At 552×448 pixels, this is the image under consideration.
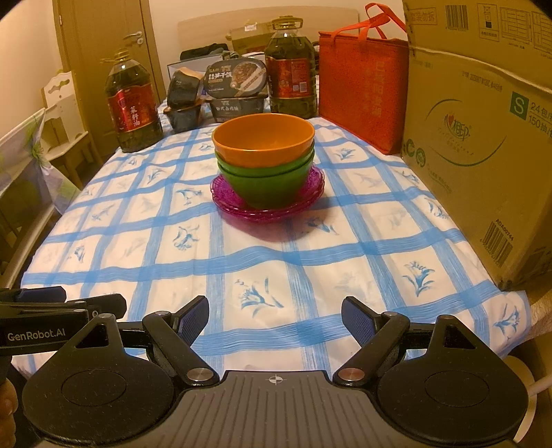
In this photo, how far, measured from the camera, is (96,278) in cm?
34.0

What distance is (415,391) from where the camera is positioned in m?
0.046

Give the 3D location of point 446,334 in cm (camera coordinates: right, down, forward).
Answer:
(6.0, 3.3, 7.1)

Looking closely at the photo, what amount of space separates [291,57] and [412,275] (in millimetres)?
672

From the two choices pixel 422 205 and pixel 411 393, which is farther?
pixel 422 205

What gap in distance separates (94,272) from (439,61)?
26.72 inches

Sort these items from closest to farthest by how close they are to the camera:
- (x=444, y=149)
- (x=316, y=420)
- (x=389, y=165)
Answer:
(x=316, y=420), (x=444, y=149), (x=389, y=165)

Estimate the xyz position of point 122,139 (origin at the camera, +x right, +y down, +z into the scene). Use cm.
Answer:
(-48.8, -31.9, 67.6)

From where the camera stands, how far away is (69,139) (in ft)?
4.066

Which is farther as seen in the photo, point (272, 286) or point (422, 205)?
point (422, 205)

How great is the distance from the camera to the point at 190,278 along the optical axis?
334mm

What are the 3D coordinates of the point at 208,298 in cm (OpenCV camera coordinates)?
(-8.3, 7.6, 31.0)

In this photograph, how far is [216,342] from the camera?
267mm

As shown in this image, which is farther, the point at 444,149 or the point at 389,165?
the point at 389,165

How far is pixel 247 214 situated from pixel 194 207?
0.127 meters

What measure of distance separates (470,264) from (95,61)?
2.405 metres

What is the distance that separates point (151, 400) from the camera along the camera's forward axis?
44 millimetres

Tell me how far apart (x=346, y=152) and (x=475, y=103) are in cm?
33.5

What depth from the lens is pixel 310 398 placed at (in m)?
0.050

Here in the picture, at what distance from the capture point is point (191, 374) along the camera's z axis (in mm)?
57

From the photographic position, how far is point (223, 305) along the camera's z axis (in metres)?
0.303

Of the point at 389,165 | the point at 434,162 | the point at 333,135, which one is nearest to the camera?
the point at 434,162

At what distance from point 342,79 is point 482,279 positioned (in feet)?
1.921
